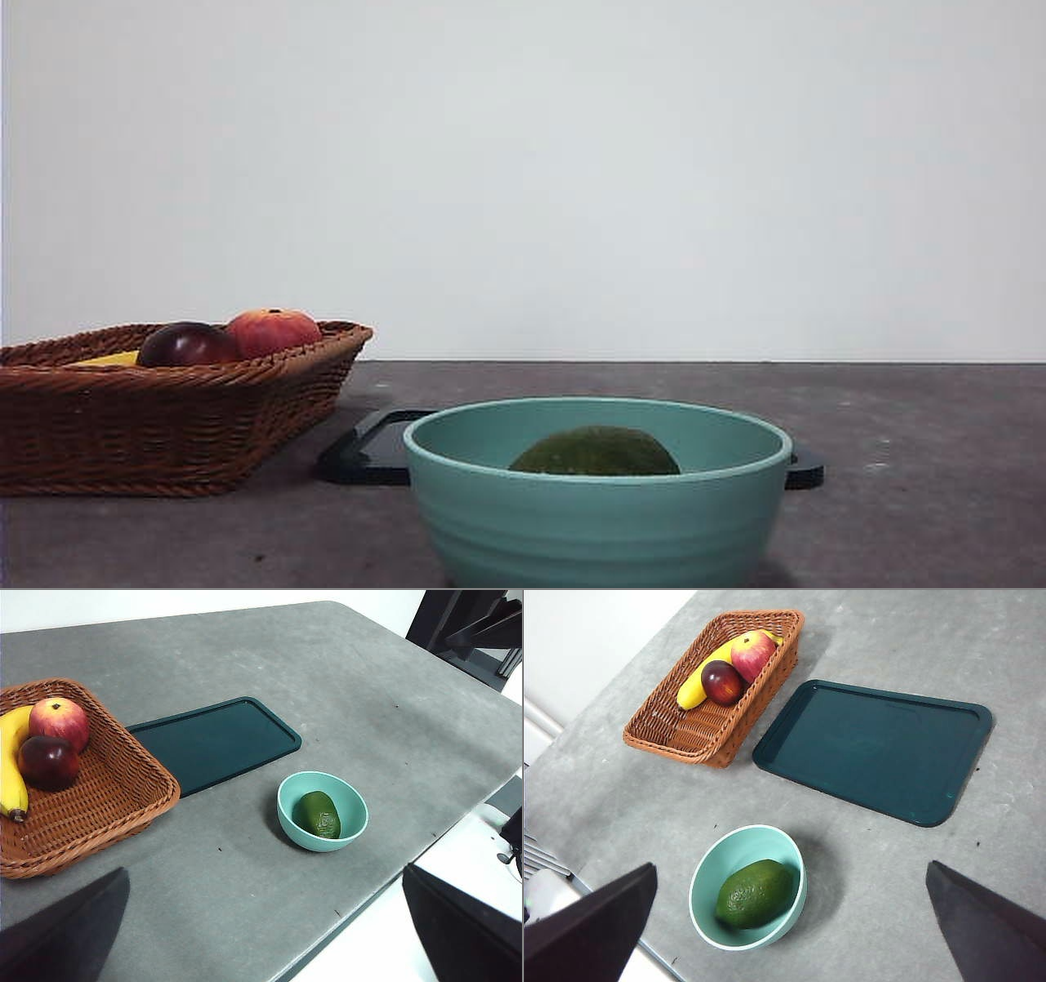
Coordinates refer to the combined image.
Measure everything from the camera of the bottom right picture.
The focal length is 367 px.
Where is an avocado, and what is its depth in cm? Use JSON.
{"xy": [754, 895], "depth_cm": 34.2}
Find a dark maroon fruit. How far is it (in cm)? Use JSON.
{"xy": [721, 681], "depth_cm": 54.1}
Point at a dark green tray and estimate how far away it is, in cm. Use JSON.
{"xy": [879, 749], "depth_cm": 44.1}
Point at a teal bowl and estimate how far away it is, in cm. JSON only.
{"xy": [710, 868], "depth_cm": 38.2}
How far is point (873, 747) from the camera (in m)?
0.446
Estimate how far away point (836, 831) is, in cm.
40.7
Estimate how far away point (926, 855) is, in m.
0.357
